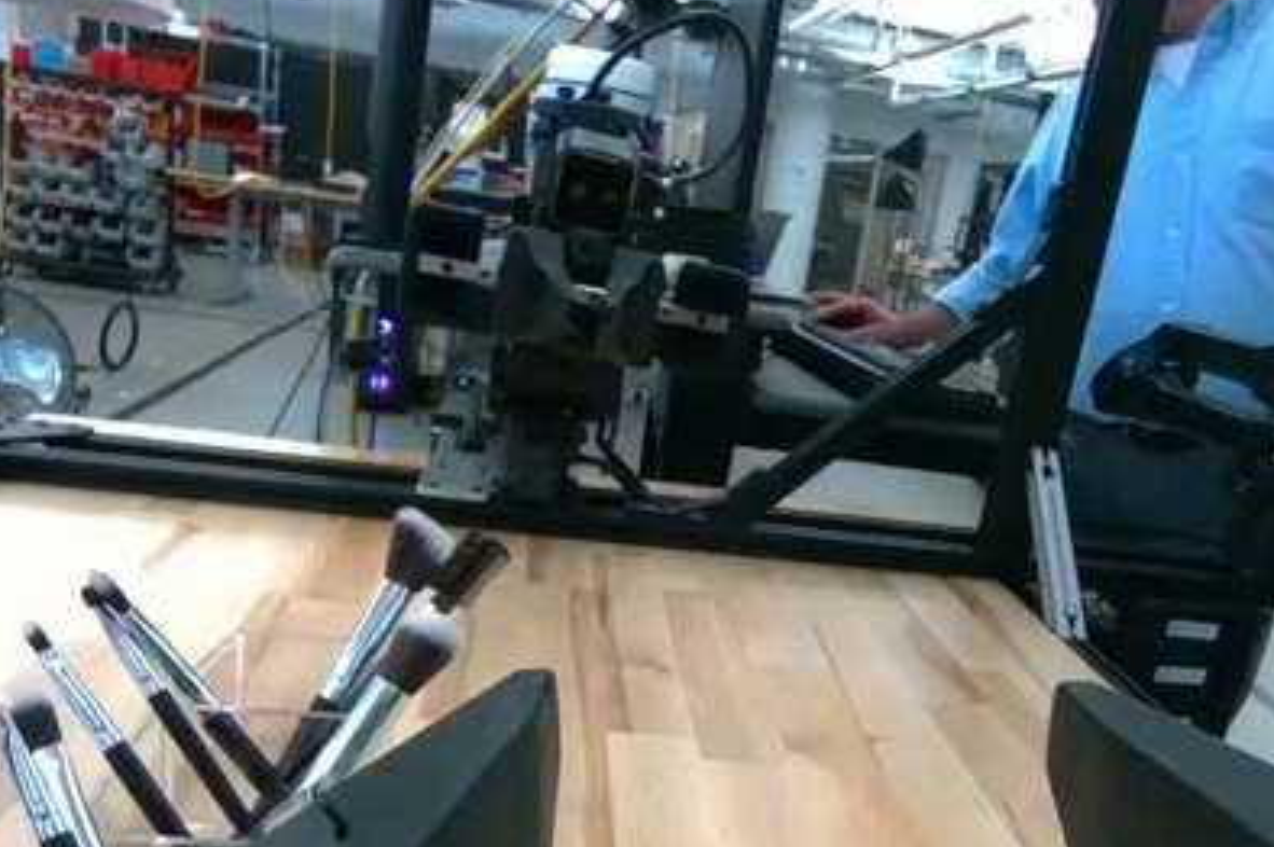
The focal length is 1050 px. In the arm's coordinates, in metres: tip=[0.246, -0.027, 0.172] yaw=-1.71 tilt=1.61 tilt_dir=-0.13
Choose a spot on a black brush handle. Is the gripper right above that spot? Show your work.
Black brush handle: at (121, 758)
Going straight down, the gripper lands: below the image
Gap right in the image ≈ -0.152 m
Gap up in the image ≈ 0.140 m
Image right, in the arm's axes = (cos(yaw), sin(yaw)) = (cos(-1.71), sin(-1.71)) = (-0.139, -0.990)
Image up, in the arm's axes = (-sin(yaw), cos(yaw)) = (0.990, -0.139)
Move = gap right · image right + gap up · image up = -0.152 · (-0.139, -0.990) + 0.140 · (0.990, -0.139) = (0.160, 0.131) m
Goal = tip + move = (0.246, -0.027) + (0.160, 0.131) = (0.406, 0.104) m
Length of the move = √(0.160² + 0.131²) = 0.207 m
Lined up (within 0.02 m)? 0.207 ≥ 0.02, so no
